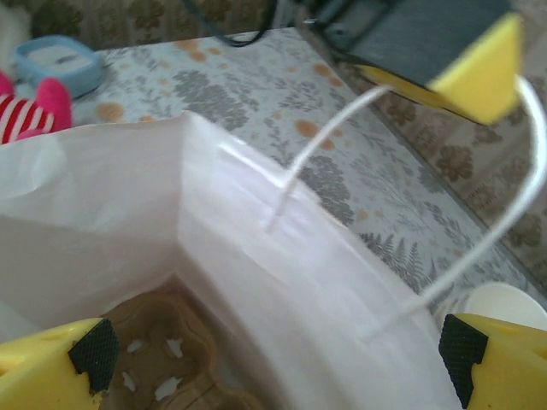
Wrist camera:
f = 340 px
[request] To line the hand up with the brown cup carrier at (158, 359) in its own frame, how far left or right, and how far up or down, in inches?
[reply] 4.6 in left, 8.2 in down
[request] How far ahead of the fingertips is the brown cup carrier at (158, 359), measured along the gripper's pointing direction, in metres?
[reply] 0.166 m
